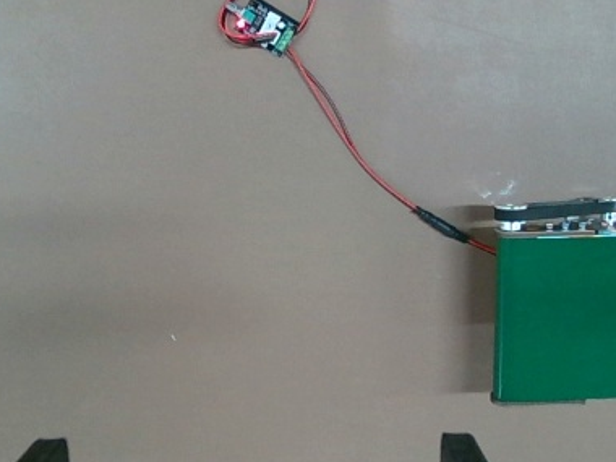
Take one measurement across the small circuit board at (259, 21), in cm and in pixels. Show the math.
True size ≈ 5.2 cm
Edge pixels: (240, 10), (290, 40)
Apparent size = √((290 − 240)² + (40 − 10)²) = 58 px
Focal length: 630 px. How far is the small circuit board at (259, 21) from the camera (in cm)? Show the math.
Distance from the camera = focal length × true size / apparent size = 630 × 5.2 / 58 = 56.5 cm
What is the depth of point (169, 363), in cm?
62.2
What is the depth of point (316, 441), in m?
0.637
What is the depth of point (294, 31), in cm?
56.4
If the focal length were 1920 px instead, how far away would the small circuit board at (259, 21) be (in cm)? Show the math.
Distance from the camera = focal length × true size / apparent size = 1920 × 5.2 / 58 = 172.1 cm
